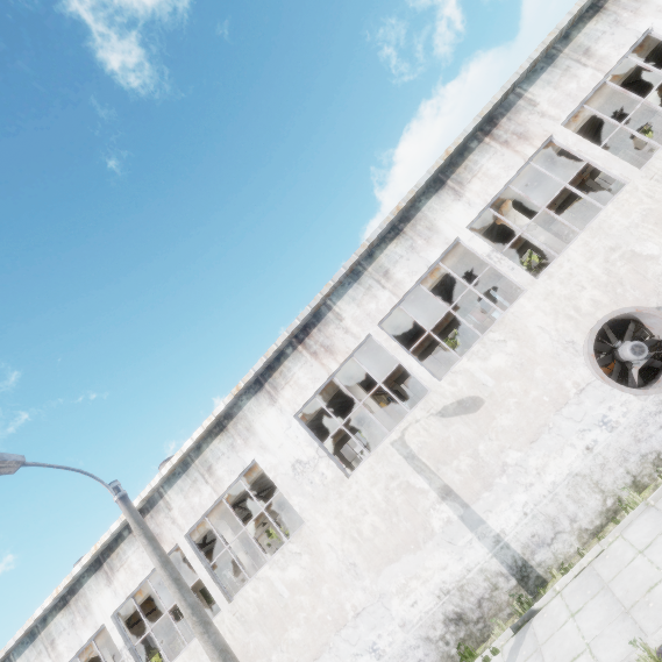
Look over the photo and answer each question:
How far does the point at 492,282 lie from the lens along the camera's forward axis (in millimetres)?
28313

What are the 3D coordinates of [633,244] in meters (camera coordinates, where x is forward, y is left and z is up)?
(10.01, -8.34, 2.37)

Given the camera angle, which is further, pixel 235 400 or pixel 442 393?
pixel 235 400

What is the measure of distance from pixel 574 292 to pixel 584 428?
3729mm

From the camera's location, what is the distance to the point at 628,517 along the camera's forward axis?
28.4 ft

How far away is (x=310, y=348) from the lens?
12.5 meters

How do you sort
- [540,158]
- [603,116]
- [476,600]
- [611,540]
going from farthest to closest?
[540,158] → [603,116] → [476,600] → [611,540]

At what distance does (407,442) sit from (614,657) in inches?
233

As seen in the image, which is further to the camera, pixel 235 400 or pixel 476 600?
pixel 235 400

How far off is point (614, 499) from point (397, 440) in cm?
566

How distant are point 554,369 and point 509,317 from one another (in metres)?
1.87

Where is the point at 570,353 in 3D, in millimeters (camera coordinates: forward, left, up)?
(10110, -6637, -607)

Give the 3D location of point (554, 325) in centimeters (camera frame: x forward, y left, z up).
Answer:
(1033, -632, 17)

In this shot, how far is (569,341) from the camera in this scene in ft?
33.3

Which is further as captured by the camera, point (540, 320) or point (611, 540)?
point (540, 320)

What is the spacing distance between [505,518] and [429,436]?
2.84 metres

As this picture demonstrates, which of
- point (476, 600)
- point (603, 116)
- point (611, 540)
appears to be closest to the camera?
point (611, 540)

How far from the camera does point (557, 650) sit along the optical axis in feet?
24.7

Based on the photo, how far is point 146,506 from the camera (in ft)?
44.7

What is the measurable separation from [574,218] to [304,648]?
136 ft

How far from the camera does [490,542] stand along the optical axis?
10.1 m

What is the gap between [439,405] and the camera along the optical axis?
433 inches

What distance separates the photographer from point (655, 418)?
931cm
